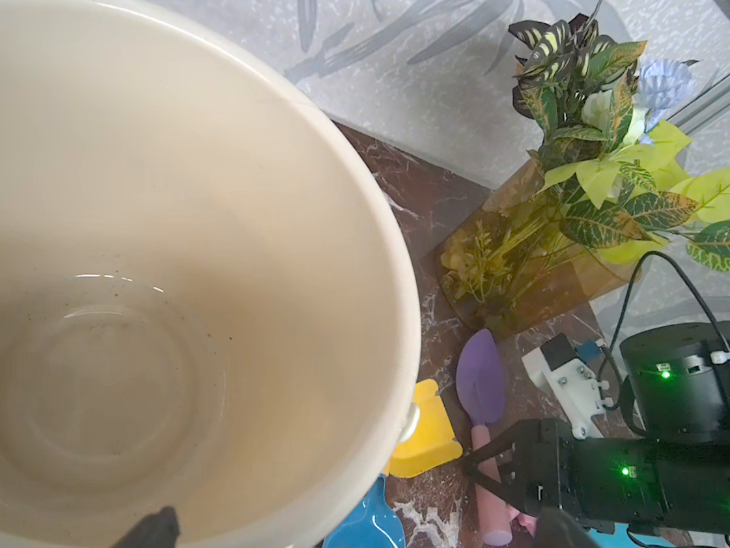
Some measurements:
Question: How much distance separates the camera from the cream bucket at x=396, y=275? A rough figure will do. Tell me briefly.
Answer: It's about 20 cm away.

Question: Range to the spot at pixel x=546, y=307? A rough figure will do. Tell me briefly.
Answer: Looks like 51 cm.

Question: Where along the depth axis is the spot at pixel x=462, y=201, counting from the camera? A rough figure will do. Tell me briefly.
Answer: About 67 cm from the camera.

